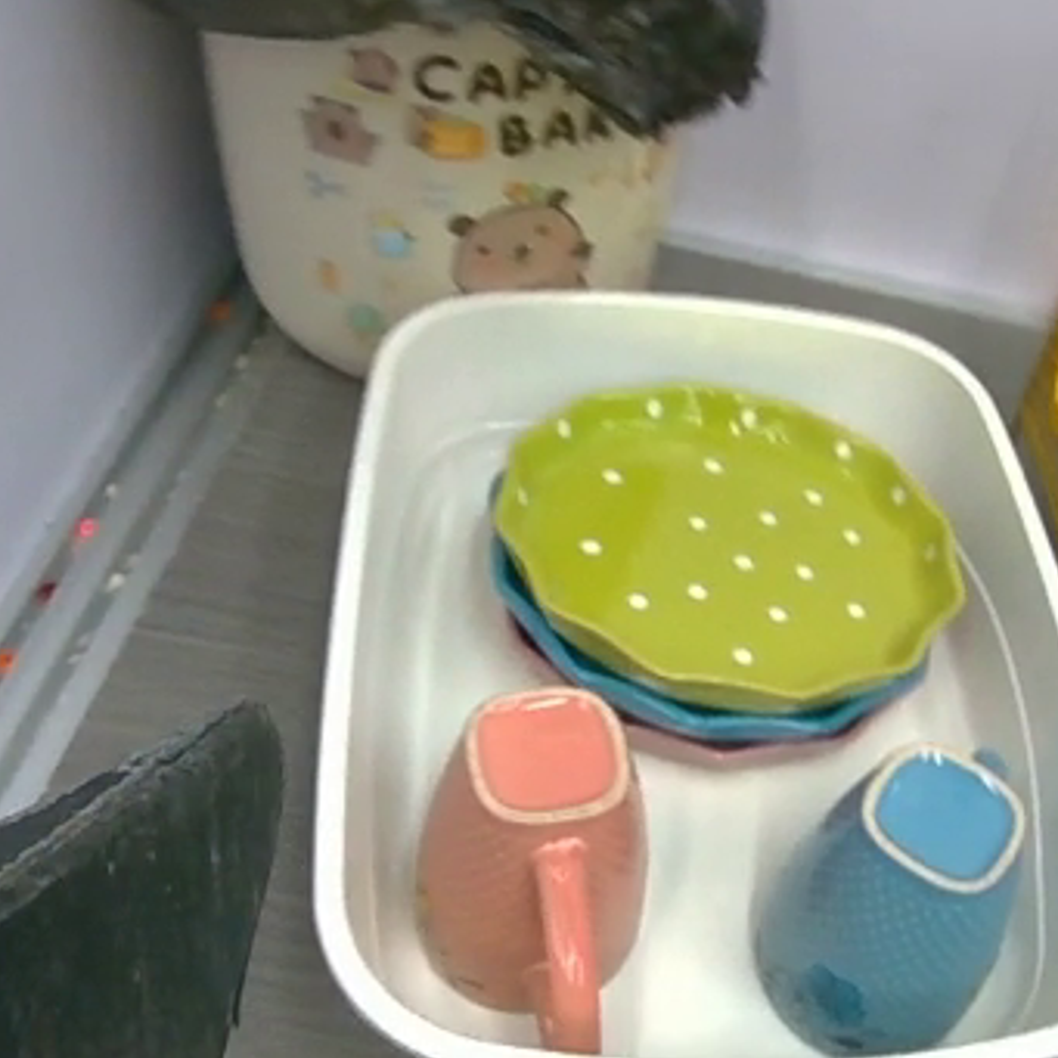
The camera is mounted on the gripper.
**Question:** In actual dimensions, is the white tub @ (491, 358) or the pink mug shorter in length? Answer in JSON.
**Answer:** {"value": "pink mug"}

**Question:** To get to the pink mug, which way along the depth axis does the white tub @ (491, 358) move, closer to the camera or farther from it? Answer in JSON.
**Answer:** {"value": "closer"}

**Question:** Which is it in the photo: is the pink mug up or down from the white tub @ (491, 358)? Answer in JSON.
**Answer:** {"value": "down"}

